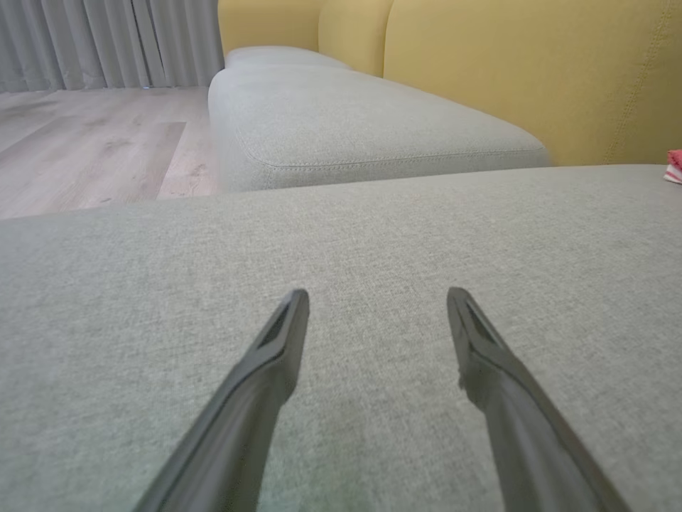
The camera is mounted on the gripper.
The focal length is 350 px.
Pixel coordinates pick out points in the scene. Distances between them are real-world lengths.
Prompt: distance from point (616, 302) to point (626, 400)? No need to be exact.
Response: The distance is about 57 mm.

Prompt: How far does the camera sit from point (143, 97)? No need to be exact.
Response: The camera is 2622 mm from point (143, 97).

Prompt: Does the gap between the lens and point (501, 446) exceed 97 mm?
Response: no

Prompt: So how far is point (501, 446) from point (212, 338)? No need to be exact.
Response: It's about 105 mm.

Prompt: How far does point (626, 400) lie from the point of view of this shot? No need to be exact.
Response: Maybe 104 mm.

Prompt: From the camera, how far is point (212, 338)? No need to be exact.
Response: About 132 mm.

